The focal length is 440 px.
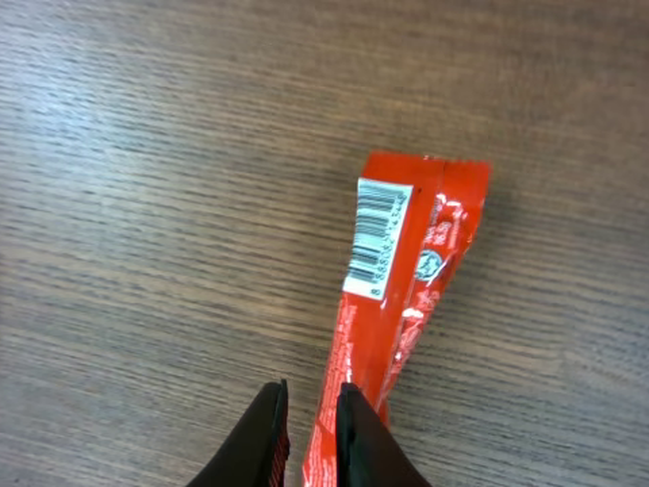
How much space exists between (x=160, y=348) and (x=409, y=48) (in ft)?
0.420

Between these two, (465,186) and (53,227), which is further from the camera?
(53,227)

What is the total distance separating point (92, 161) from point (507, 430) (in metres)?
0.164

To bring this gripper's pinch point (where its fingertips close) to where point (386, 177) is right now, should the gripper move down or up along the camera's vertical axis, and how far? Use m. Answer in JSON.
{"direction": "up", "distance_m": 0.052}

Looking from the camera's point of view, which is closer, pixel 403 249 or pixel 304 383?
pixel 403 249

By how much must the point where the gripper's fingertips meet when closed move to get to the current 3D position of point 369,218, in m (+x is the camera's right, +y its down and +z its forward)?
(0.015, -0.041, 0.023)

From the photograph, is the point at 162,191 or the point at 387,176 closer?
the point at 387,176

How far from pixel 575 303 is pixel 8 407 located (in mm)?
197

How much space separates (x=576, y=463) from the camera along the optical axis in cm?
14.2

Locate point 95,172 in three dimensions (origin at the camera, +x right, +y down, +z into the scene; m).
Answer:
(-0.078, -0.024, 0.146)

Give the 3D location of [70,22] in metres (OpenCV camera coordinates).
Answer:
(-0.085, -0.074, 0.143)

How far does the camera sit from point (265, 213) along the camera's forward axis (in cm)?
14.3

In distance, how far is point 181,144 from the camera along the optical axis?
0.144 m

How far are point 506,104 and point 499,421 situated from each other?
0.100 meters

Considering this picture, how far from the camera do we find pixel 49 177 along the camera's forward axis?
14.7 cm

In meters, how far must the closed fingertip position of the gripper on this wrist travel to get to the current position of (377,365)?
0.028

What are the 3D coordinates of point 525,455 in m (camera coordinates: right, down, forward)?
(0.065, 0.068, 0.143)

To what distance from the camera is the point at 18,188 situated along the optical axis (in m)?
0.148

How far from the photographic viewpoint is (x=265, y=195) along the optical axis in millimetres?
143

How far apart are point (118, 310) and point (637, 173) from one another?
173 mm

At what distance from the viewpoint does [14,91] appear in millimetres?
146

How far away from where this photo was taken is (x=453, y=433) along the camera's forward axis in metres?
0.144

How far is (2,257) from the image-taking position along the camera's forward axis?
150mm

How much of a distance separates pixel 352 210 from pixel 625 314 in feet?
0.298

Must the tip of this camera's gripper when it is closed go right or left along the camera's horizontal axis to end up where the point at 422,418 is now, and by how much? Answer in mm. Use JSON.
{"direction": "right", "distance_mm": 35}
